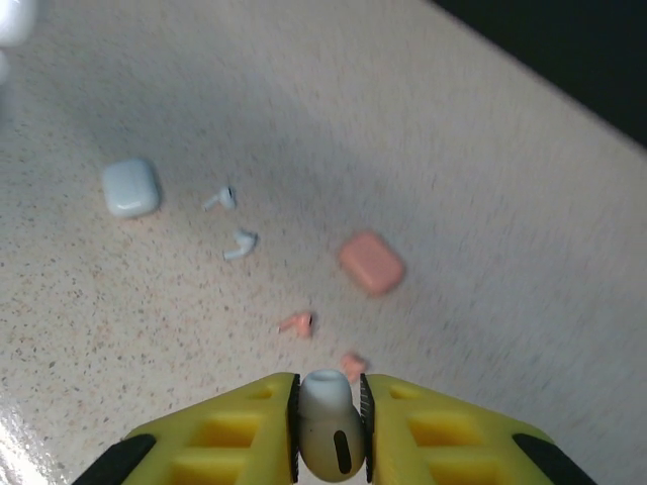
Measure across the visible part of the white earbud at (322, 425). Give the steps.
Actual size ~ 1.3 cm
Edges: (300, 427), (362, 424)
Size in the image = sqrt((362 - 300)**2 + (427 - 424)**2) = 62 px
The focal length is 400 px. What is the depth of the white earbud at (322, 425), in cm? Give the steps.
Depth = focal length * actual size / size in the image = 400 * 1.3 / 62 = 8.4 cm
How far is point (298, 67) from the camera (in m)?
0.482
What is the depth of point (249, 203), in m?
0.390
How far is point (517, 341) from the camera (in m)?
0.367
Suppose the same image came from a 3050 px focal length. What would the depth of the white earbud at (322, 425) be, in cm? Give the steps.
Depth = focal length * actual size / size in the image = 3050 * 1.3 / 62 = 64.0 cm
